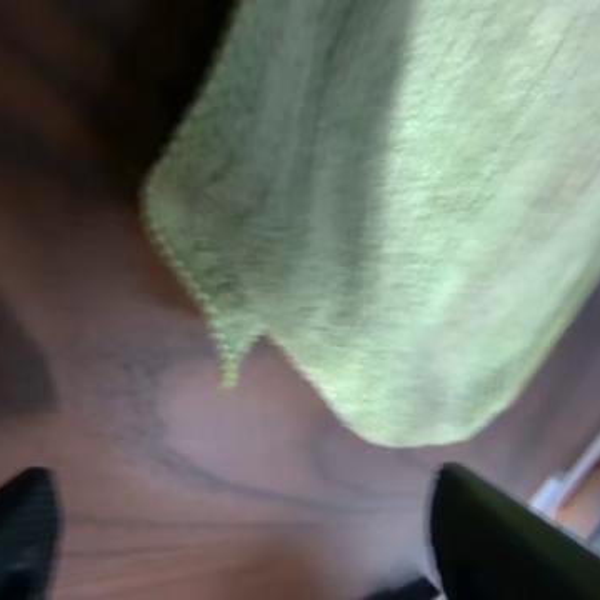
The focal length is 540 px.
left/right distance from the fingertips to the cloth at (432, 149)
right by 5.2 centimeters
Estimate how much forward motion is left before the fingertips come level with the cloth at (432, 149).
approx. 7.1 centimeters
